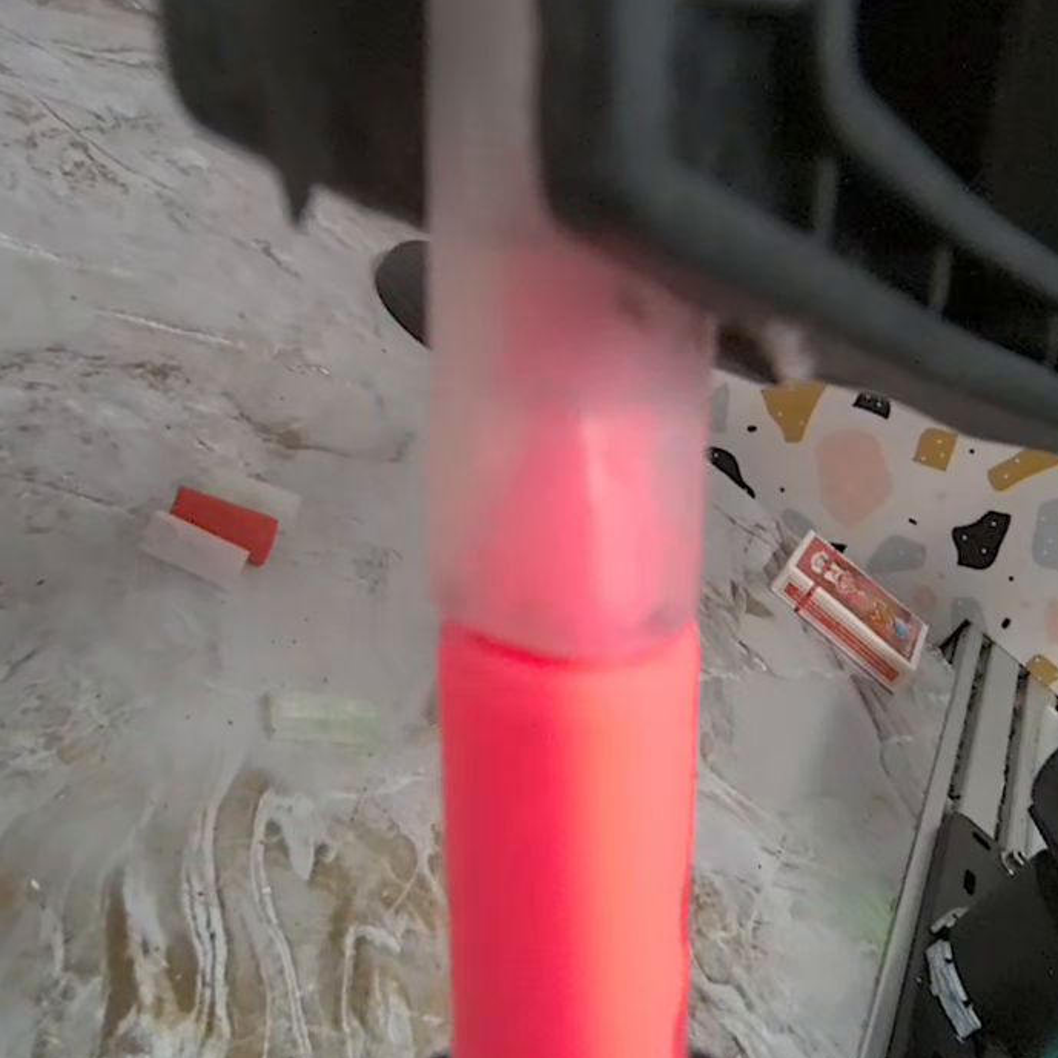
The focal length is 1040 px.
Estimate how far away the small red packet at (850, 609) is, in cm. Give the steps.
Physical span: about 9.2 cm
Edge pixels: (788, 557), (916, 666)
Span in pixels = sqrt((916 - 788)^2 + (666 - 557)^2) = 168 px
Distance from the camera = focal length * physical span / span in pixels = 1040 * 9.2 / 168 = 57.0 cm
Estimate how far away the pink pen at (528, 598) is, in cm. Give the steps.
Physical span: about 1.5 cm
Edge pixels: (436, 598), (696, 598)
Span in pixels = 696 - 436 = 260 px
Distance from the camera = focal length * physical span / span in pixels = 1040 * 1.5 / 260 = 6.0 cm
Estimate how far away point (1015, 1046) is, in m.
0.398
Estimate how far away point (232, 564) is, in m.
0.383
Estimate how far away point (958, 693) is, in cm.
62.3
